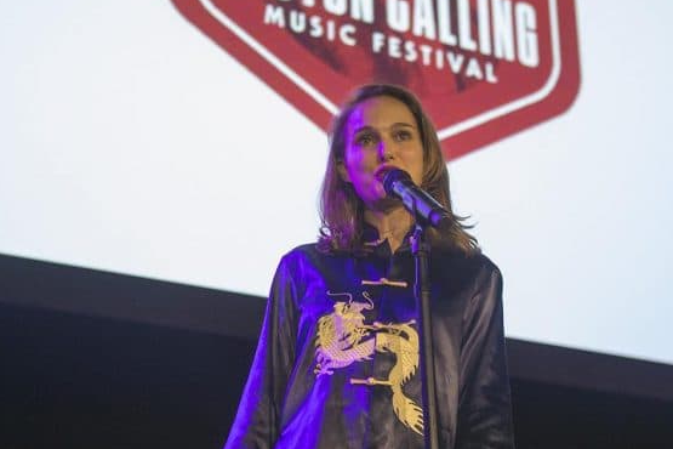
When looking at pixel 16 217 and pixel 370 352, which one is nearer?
pixel 370 352

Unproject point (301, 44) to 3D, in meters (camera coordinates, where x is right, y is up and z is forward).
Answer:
(-0.09, 0.47, 3.12)

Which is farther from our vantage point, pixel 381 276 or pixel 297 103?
pixel 297 103

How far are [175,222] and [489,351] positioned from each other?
1.15 meters

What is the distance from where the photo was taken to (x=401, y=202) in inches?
70.6

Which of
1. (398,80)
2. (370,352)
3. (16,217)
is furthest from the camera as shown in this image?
(398,80)

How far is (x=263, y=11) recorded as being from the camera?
3087mm

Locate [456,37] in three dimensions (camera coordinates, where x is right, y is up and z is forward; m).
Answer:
(0.34, 0.53, 3.34)

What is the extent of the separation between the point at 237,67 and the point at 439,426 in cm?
153

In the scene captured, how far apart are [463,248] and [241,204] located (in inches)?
41.4

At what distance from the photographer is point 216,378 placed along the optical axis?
10.8 ft

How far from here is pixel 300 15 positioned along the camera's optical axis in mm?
3135

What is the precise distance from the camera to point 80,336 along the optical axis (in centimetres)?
305

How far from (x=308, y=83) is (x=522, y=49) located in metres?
0.70

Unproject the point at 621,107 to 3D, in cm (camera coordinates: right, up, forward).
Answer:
(86, 35, 356)

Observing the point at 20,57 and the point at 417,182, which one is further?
the point at 20,57

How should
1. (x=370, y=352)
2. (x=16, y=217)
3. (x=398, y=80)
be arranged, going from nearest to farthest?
(x=370, y=352)
(x=16, y=217)
(x=398, y=80)

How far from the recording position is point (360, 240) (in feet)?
6.69

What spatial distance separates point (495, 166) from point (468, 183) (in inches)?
4.3

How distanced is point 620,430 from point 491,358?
219 centimetres

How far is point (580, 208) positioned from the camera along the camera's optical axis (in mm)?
3371

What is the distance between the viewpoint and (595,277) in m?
3.33

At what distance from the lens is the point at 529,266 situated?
3.22m
